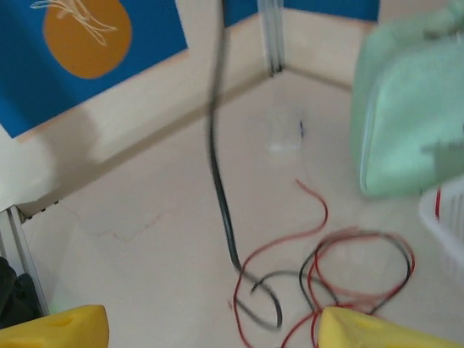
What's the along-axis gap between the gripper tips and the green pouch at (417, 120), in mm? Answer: approximately 330 mm
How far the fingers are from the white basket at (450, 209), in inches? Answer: approximately 15.0 in
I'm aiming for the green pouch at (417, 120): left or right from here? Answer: right
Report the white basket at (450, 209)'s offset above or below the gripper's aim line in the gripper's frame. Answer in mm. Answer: 98 mm down
